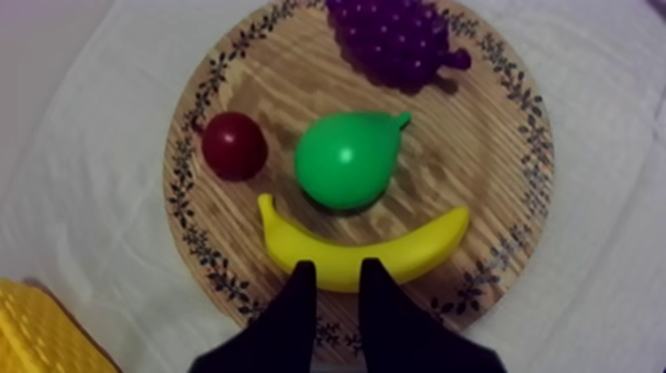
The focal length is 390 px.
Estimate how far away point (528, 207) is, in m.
0.264
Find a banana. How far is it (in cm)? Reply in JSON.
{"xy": [410, 254], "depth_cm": 25.1}
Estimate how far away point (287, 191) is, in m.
0.309
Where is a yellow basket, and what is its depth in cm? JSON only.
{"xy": [45, 346], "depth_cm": 24.7}
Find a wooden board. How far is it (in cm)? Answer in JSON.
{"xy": [274, 74], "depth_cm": 32.9}
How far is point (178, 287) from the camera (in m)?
0.320
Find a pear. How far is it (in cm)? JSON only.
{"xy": [345, 160], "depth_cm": 23.9}
